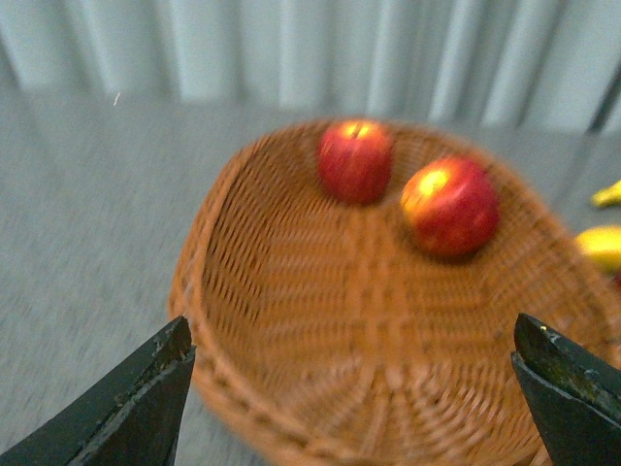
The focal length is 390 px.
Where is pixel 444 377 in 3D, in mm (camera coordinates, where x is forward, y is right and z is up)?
(221, 77, -79)

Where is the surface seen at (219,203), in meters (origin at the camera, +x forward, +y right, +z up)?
(0.267, -0.062, 0.024)

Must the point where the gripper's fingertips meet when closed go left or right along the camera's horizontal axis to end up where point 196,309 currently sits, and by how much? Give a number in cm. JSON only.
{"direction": "left", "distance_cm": 6.4}

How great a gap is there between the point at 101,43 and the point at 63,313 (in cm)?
51.4

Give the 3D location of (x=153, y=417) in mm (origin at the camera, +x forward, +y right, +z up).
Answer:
(79, -32, -37)

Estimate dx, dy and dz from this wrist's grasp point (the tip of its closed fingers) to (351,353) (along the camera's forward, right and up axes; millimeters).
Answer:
(126, 16, -46)

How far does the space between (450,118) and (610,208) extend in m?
0.266

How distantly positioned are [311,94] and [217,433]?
54.8cm

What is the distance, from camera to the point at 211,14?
0.568m

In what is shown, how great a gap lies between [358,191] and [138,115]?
399mm

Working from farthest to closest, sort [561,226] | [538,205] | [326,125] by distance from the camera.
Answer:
1. [326,125]
2. [538,205]
3. [561,226]

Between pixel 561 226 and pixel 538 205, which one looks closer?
pixel 561 226

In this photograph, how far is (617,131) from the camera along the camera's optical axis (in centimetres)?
56.0

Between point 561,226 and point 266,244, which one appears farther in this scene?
point 266,244

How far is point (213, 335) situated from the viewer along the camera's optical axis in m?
0.184

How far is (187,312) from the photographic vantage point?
7.43 inches

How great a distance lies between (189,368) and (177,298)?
10.9 centimetres

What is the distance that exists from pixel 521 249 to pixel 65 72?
2.486 ft

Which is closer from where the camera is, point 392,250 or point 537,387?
point 537,387

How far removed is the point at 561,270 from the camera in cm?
23.2

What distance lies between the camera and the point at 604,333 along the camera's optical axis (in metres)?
0.188

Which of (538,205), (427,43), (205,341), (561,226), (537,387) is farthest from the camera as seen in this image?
(427,43)

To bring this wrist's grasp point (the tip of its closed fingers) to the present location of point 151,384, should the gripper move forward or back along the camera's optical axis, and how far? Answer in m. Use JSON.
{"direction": "back", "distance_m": 0.025}

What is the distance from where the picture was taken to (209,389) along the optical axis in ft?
0.524

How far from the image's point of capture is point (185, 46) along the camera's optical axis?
23.31 inches

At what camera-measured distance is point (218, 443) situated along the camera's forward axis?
19.8 cm

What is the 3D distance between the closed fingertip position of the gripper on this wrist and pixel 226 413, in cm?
8.2
